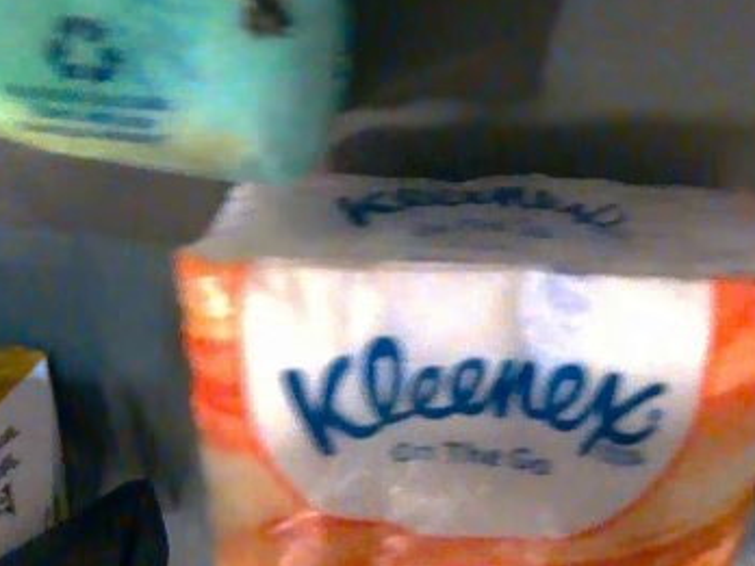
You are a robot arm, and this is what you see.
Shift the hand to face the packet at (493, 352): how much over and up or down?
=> Right by 0.003 metres, then up by 0.037 metres.
